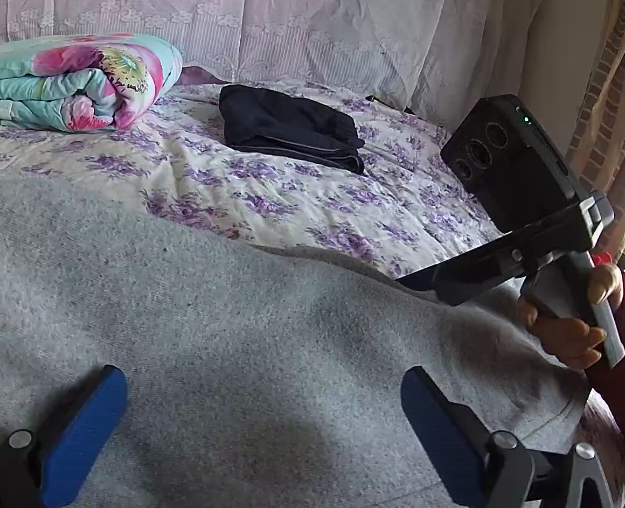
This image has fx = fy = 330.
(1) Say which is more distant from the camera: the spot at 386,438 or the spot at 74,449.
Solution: the spot at 386,438
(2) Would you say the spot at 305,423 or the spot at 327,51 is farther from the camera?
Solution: the spot at 327,51
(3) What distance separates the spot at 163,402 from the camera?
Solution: roughly 9.9 centimetres
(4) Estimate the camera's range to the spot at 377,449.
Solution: roughly 11.4 centimetres
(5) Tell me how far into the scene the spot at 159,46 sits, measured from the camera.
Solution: roughly 50.2 centimetres
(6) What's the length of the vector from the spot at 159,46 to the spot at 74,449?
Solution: roughly 67.9 centimetres
